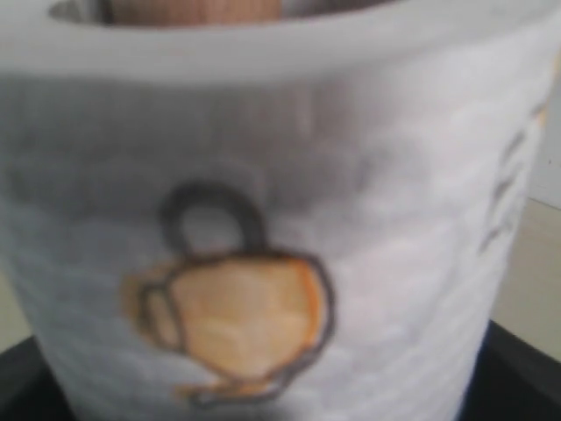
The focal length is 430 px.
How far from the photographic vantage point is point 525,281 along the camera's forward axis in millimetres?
351

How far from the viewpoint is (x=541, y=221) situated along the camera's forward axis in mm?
413

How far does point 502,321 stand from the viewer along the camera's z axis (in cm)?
32.2

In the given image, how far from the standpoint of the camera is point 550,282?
348mm

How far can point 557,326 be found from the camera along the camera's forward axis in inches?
12.35

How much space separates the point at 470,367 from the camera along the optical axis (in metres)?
0.073

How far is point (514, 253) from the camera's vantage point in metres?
0.381

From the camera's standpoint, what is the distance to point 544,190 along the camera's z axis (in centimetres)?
43.4

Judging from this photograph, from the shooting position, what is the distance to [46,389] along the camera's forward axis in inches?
2.44
